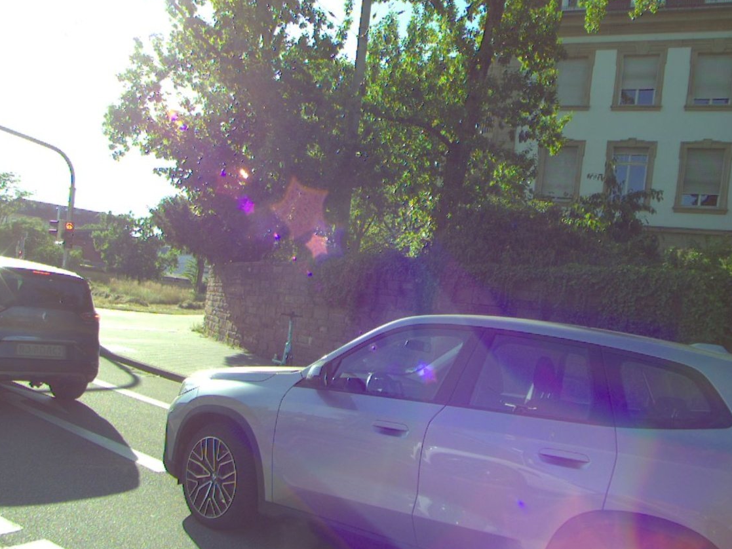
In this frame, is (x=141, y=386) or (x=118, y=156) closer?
(x=141, y=386)

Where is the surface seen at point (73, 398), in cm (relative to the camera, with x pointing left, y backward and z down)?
(376, -805, 153)

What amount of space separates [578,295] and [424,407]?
7.31 m

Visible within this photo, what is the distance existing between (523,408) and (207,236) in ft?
54.5

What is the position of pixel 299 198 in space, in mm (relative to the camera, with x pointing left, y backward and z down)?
(1607, -15432, -1736)

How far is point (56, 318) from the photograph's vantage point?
7.21m

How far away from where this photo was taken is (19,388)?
858 centimetres

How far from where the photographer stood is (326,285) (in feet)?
46.4

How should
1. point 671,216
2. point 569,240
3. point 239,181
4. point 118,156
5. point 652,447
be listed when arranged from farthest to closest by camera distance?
1. point 671,216
2. point 239,181
3. point 118,156
4. point 569,240
5. point 652,447

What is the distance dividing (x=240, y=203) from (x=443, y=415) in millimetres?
16055

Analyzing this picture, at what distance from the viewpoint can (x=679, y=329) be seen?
927 centimetres

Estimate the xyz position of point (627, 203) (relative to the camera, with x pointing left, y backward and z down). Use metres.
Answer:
(-4.96, -12.62, -1.28)

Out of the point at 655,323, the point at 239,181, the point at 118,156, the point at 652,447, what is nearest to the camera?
the point at 652,447

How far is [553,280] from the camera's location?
1048 cm

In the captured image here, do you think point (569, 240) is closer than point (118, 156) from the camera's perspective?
Yes

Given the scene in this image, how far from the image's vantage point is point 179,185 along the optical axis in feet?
59.7

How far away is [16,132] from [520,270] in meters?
15.3

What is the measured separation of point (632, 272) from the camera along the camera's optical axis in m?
9.77

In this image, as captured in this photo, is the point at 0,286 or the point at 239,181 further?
the point at 239,181

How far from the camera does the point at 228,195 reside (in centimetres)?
1892

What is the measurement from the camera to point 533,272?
10.7 m

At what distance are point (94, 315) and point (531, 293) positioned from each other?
6761 mm

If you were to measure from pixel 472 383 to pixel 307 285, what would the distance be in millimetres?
11274
